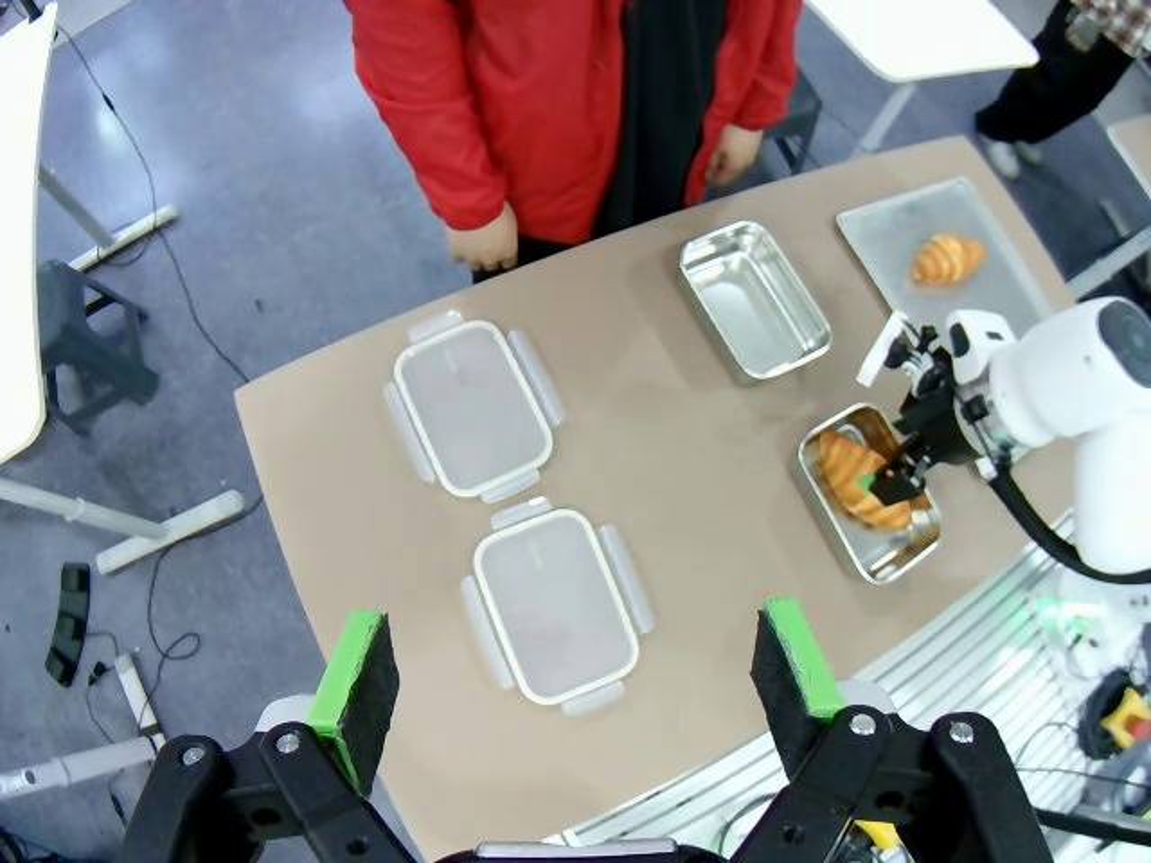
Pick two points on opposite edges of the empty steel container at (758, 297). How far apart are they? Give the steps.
Real span ≈ 19.1 cm
Edge pixels: (711, 232), (795, 368)
Span in the image = √((795 - 711)² + (368 - 232)²) = 160 px
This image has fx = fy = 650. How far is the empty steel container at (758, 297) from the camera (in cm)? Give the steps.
Depth = focal length × real span / span in the image = 650 × 19.1 / 160 = 77.6 cm
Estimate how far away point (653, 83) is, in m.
0.623
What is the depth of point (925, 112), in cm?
207.2
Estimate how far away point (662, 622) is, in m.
0.668
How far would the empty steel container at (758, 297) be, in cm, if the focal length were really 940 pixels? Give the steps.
Depth = focal length × real span / span in the image = 940 × 19.1 / 160 = 112.2 cm
